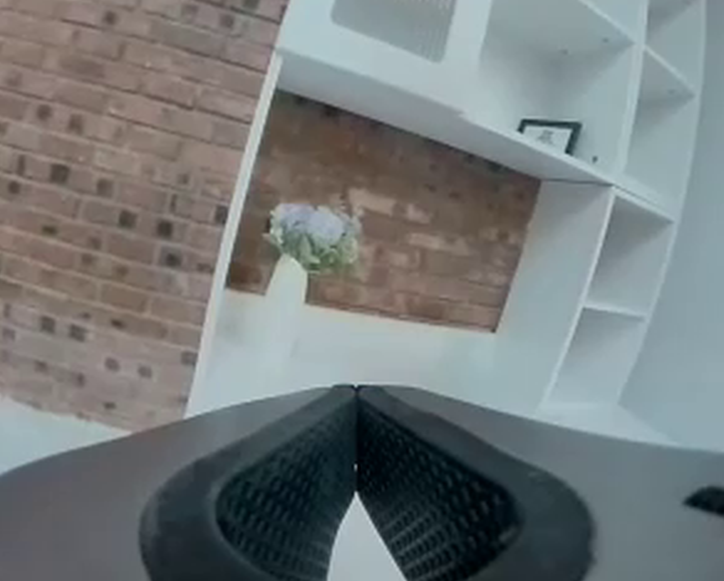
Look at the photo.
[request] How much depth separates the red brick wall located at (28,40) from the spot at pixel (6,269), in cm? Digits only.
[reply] 15.4
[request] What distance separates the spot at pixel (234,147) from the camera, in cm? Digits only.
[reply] 72.2
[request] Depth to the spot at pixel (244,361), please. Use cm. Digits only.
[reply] 66.8
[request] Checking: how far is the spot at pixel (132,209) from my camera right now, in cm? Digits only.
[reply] 70.6
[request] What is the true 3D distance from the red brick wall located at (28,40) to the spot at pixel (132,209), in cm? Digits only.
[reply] 44.8
